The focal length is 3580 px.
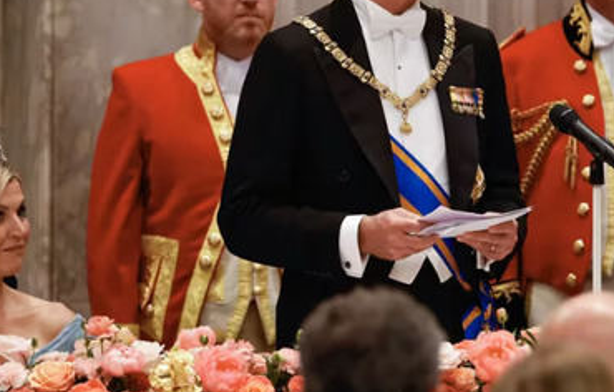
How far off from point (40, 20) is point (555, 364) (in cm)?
724

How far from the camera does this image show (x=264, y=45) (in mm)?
7006

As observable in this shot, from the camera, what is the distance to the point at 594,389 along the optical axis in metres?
3.43

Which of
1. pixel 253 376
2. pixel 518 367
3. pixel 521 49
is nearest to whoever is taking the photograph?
pixel 518 367

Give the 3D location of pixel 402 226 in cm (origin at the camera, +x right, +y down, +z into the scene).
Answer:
(17, 5, 630)

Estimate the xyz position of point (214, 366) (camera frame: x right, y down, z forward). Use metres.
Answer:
(-0.16, 0.29, 6.19)

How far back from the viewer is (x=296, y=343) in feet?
22.3

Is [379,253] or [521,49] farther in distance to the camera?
[521,49]

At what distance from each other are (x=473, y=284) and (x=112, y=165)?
2.81 m

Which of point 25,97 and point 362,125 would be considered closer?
point 362,125

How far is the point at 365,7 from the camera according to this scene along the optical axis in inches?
280

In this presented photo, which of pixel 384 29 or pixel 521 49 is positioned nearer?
pixel 384 29

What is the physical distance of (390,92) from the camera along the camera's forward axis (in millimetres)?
6997

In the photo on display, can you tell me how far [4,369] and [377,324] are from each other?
2.38 meters

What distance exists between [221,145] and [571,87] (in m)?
0.96

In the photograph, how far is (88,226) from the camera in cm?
974

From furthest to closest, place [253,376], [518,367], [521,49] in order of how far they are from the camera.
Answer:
[521,49] → [253,376] → [518,367]

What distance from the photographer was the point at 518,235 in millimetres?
7146

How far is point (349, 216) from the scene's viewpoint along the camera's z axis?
661cm

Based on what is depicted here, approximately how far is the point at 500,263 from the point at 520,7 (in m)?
3.37

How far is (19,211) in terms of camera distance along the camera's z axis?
315 inches

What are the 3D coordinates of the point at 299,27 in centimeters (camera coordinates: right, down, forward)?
(-1, -33, 707)

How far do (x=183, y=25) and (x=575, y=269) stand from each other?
1.76 m
